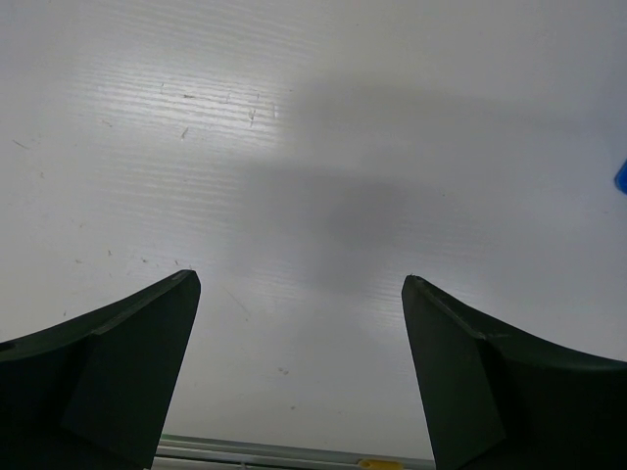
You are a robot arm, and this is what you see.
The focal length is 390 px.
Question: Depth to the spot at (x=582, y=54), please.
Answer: About 27.0 centimeters from the camera.

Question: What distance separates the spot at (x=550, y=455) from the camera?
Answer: Roughly 6.7 centimeters from the viewpoint.

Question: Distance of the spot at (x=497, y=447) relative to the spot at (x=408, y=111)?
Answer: I'd say 24.1 centimeters.

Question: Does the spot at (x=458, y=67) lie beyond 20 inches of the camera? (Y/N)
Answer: N

